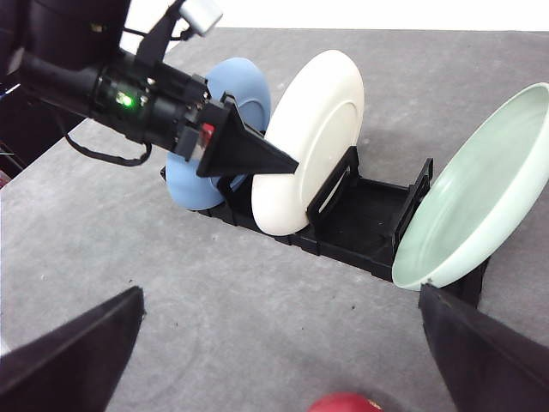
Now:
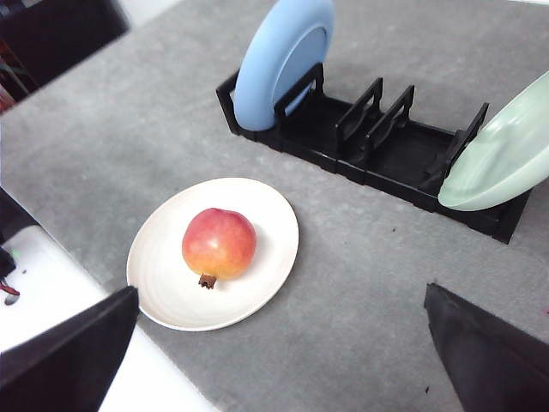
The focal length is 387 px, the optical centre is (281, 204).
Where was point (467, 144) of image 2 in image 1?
[419, 202]
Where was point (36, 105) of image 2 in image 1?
[2, 199]
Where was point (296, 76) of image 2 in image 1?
hidden
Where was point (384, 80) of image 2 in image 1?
hidden
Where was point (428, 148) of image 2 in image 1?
[383, 206]
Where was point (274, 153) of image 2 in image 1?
[229, 227]
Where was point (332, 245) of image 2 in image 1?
[289, 333]
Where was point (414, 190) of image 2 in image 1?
[370, 261]
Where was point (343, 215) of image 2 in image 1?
[300, 294]
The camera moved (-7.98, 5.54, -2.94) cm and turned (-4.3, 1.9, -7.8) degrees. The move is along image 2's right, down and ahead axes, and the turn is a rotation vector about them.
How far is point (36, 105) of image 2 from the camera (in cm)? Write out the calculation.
In image 1: (2, 199)
Lens distortion: small
Without the rotation = (2, 199) rotated by (4.3, -1.9, 7.8) degrees = (-15, 129)
Shift in x = -15 - 36 = -51 px
Pixels from centre = -15 - 281 = -296 px
Depth = (focal length * move right - pixels from centre * move ahead) / shift = (387 * (-7.98) - (-296) * (-2.94)) / (-51) = (-3088.26 - 870.24) / (-51) = -3958.5 / (-51) = 77.6 cm
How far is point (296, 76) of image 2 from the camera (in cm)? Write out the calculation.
In image 1: hidden, so can't triangulate
Depth ≈ 50.9 cm
